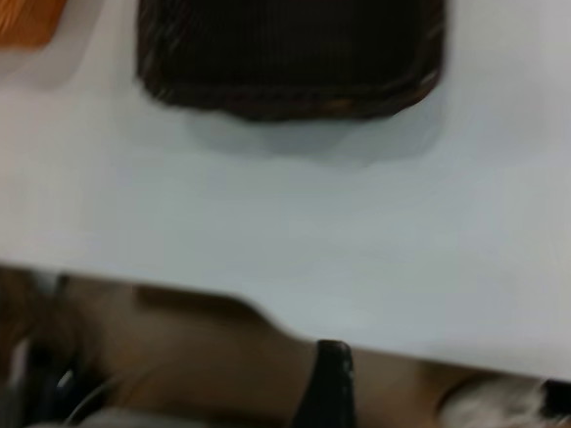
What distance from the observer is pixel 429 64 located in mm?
390

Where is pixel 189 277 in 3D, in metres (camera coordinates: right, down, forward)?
(-0.074, 0.049, 0.458)

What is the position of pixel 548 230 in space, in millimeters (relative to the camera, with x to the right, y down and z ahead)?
(183, 12, 417)

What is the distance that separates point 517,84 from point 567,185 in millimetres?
82

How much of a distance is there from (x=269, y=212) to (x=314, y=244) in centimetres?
4.3

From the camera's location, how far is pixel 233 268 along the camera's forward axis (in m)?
0.453

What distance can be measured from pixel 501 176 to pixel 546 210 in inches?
1.47

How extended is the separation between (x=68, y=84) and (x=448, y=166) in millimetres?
320

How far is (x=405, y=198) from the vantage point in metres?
0.439

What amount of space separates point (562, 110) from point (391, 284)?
17.5 centimetres

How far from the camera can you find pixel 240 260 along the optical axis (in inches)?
17.84

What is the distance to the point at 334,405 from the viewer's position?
9.9 centimetres

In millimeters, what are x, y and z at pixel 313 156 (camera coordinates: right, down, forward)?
(22, -44, 458)

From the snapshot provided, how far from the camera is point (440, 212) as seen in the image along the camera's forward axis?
1.420ft

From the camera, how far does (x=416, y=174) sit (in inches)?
17.35

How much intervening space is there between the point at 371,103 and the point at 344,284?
5.24 inches

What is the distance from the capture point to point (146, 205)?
1.557ft

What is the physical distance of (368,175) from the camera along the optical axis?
447 millimetres
